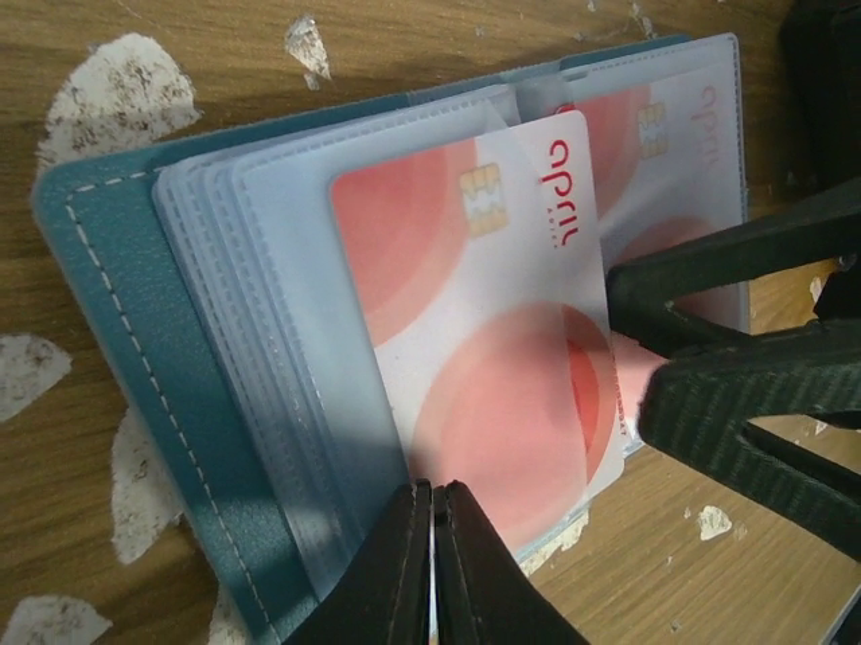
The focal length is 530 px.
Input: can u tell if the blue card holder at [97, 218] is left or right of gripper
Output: Left, judging by the image.
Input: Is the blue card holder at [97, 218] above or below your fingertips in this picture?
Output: The blue card holder at [97, 218] appears above the fingertips in the picture.
